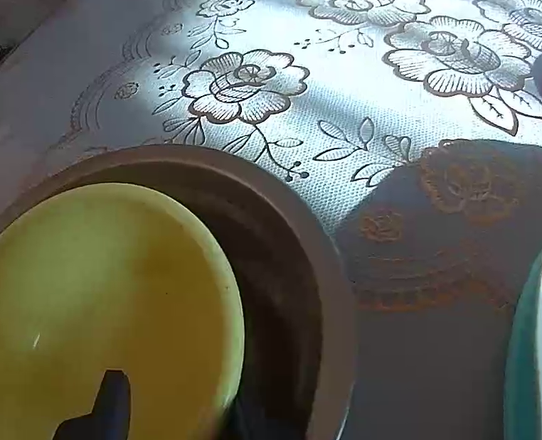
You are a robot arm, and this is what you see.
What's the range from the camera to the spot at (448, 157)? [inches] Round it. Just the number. 9
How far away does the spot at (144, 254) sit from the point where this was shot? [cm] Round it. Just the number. 15
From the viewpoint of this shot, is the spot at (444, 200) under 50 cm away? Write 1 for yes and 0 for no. 1
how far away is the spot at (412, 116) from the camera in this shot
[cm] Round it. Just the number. 24
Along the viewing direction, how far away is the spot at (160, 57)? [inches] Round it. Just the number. 13
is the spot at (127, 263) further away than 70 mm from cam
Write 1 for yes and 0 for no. 1
